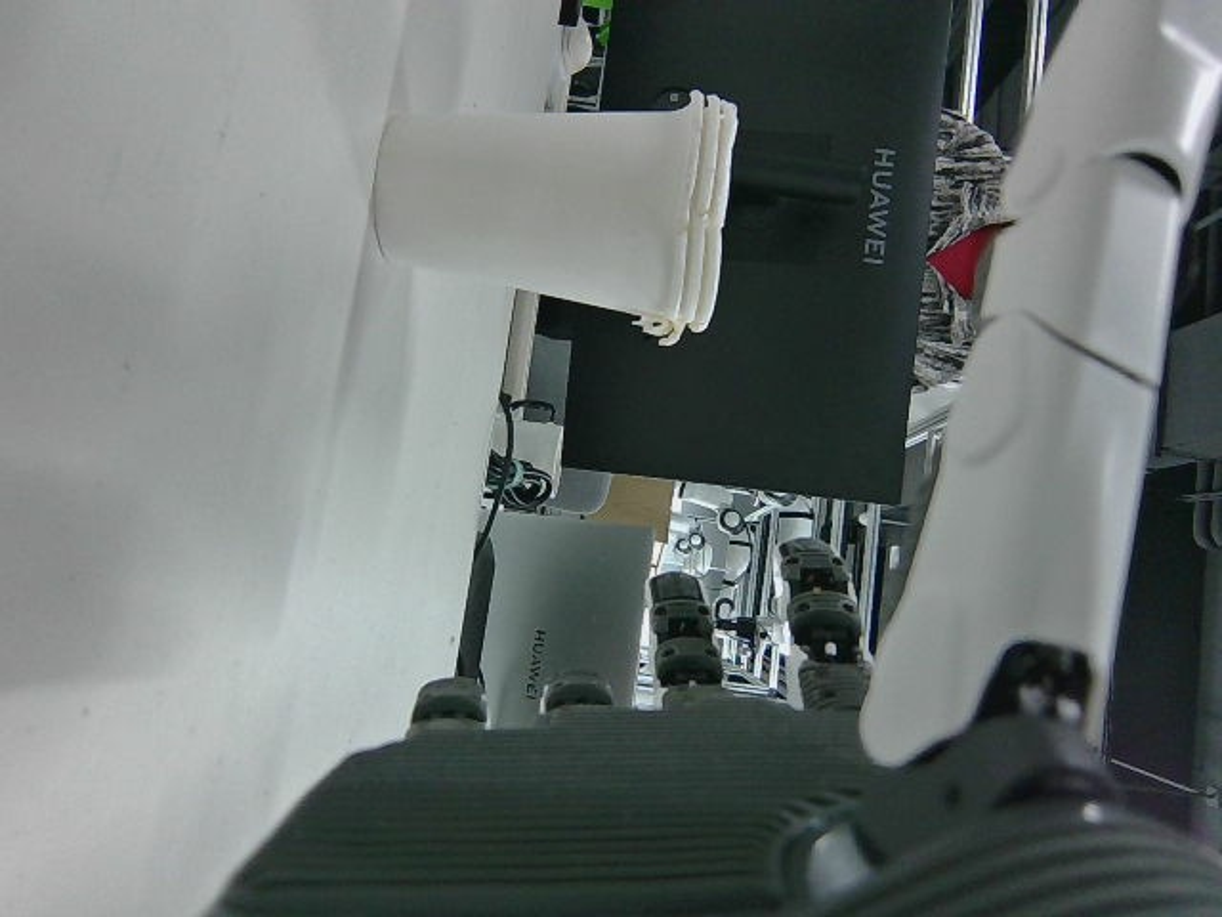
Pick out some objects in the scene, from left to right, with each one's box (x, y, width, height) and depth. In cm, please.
1. black cable: [485, 451, 69, 61], 76.7 cm
2. black computer monitor: [563, 0, 388, 502], 79.7 cm

